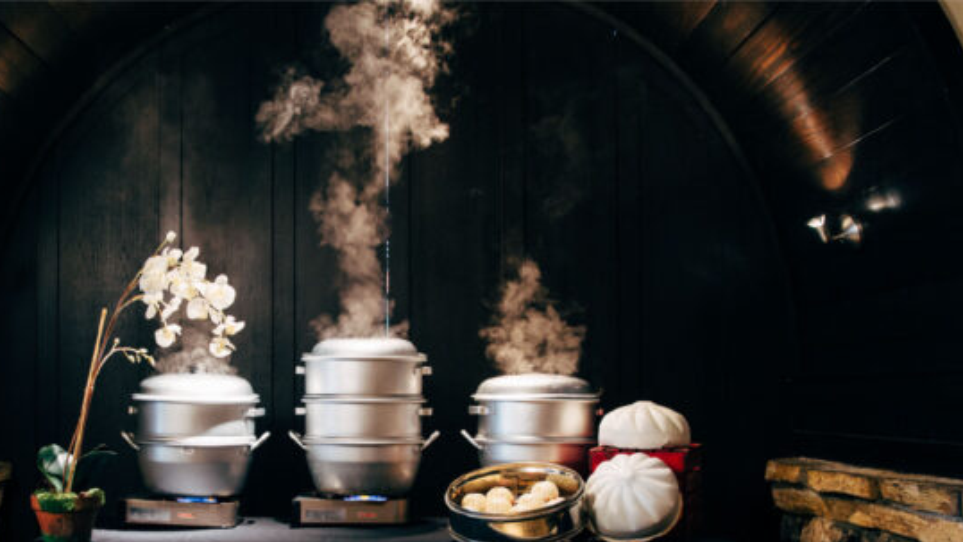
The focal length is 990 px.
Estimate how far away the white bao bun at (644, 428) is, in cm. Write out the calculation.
Endpoints: (597, 428), (690, 428)
Physical size ≈ 36.4 cm
Size in the image = 690 - 597 = 93 px
Distance from the camera = focal length · physical size / size in the image = 990 · 36.4 / 93 = 387.5 cm
